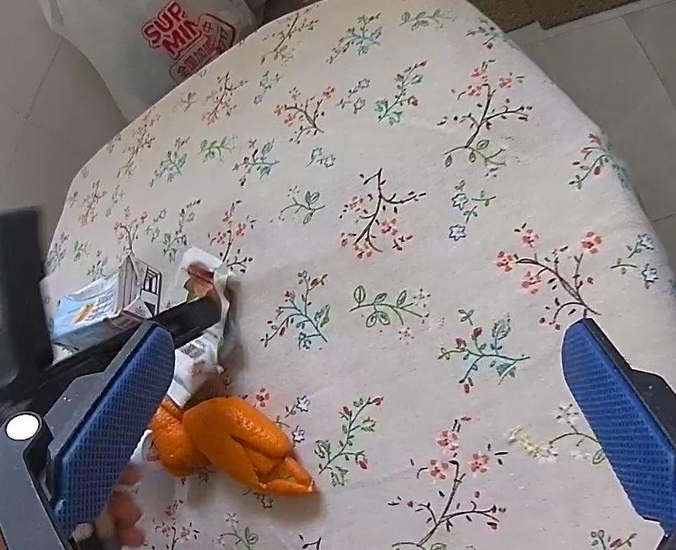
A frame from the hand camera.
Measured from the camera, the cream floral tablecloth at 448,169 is 262 millimetres away.
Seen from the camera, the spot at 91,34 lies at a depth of 667 millimetres.
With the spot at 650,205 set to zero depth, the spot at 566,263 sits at -206 millimetres.
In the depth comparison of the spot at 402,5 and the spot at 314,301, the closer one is the spot at 314,301.
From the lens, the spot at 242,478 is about 247 millimetres away.
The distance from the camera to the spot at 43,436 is 71 millimetres.
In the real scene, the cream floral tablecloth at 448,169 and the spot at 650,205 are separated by 305 millimetres, point to point.
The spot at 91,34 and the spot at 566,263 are 806 millimetres apart.
